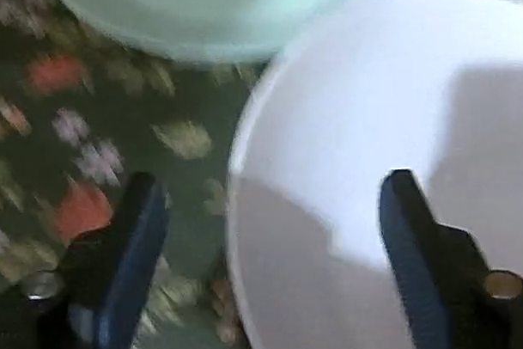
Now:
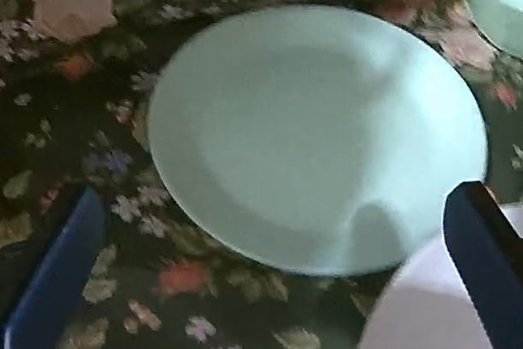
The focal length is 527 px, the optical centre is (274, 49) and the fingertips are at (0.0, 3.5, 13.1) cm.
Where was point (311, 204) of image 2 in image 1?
out of view
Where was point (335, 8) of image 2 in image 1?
out of view
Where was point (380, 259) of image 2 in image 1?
[280, 44]
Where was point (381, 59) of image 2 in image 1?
out of view
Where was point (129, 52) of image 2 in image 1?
out of view
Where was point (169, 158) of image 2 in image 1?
out of view
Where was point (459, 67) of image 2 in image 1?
out of view
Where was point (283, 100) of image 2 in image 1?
out of view
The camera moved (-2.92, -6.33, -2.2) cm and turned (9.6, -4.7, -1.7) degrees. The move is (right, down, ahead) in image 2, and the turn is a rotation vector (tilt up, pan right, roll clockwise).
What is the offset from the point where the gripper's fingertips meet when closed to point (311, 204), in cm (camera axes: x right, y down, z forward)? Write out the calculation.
Match in image 1: out of view, so can't triangulate
Estimated depth ≈ 25.8 cm
Right of the camera ≈ 1.8 cm
Down from the camera ≈ 7.8 cm
From the fingertips = (right, down, depth) - fingertips = (1.8, 7.8, 25.8) - (0.0, 3.5, 13.1) = (1.8, 4.3, 12.7) cm
Between the fingers? no
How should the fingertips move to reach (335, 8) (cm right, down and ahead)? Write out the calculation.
Match in image 1: out of view, so can't triangulate
Estimated depth ≈ 34.6 cm
Right of the camera = (x - centre x) × depth / focal length = (335 - 274) × 34.6 / 527 = 4.0 cm
Down from the camera = (y - centre y) × depth / focal length = (8 - 49) × 34.6 / 527 = -2.7 cm
From the fingertips = (right, down, depth) - fingertips = (4.0, -2.7, 34.6) - (0.0, 3.5, 13.1) = (4.0, -6.2, 21.5) cm
Between the fingers? no
